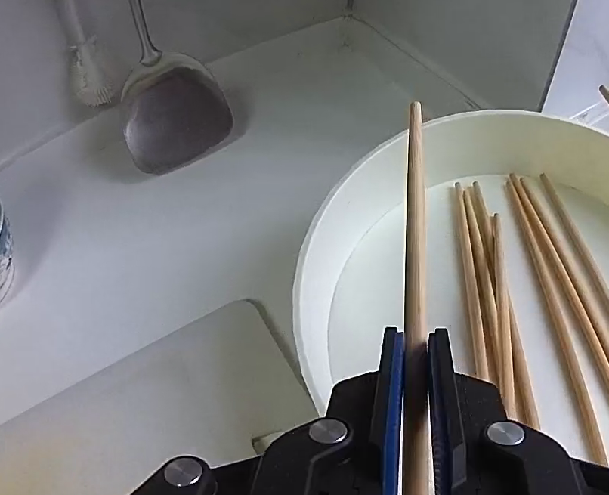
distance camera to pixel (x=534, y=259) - 284 mm
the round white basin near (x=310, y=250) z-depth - 245 mm
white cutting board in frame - Y
